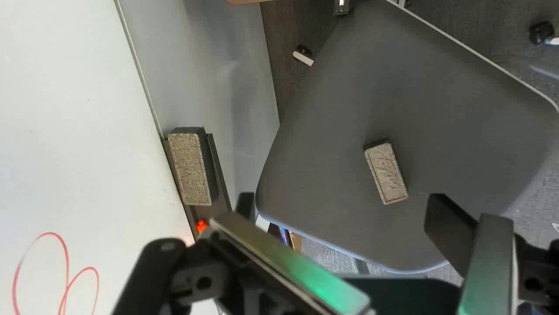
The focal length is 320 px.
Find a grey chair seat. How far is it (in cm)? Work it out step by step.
Pixel: (398, 85)
Endpoints: (299, 92), (502, 213)
Size in the image = √((502 - 299)² + (213 - 92)²) = 236 px
Actual size ≈ 44.2 cm
Distance from the camera = focal length × actual size / size in the image = 320 × 44.2 / 236 = 59.9 cm
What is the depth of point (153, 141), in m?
0.485
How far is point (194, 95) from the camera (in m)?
0.641
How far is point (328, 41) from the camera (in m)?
0.585
